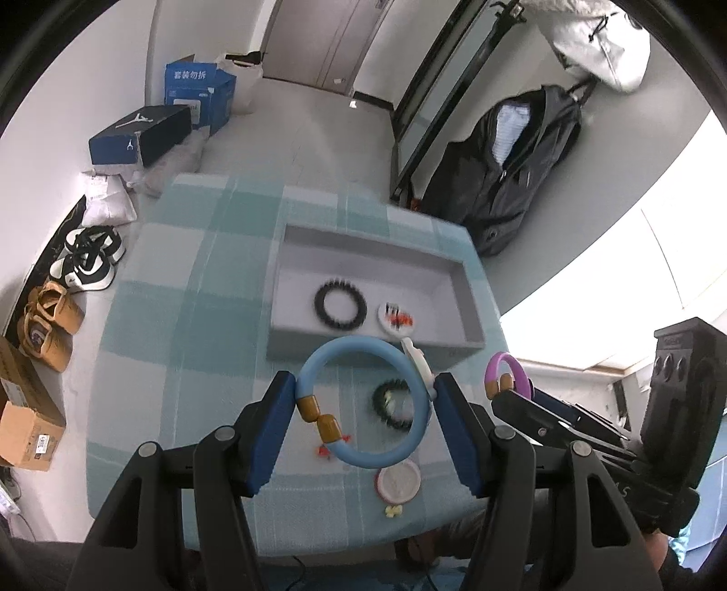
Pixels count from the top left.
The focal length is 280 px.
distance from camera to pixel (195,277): 22.6 cm.
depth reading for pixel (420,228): 38.4 cm.
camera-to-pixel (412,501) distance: 19.9 cm.
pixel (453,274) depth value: 28.8 cm.
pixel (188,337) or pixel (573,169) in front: Pixel (188,337).
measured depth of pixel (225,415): 18.5 cm.
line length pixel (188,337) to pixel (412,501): 23.6 cm.
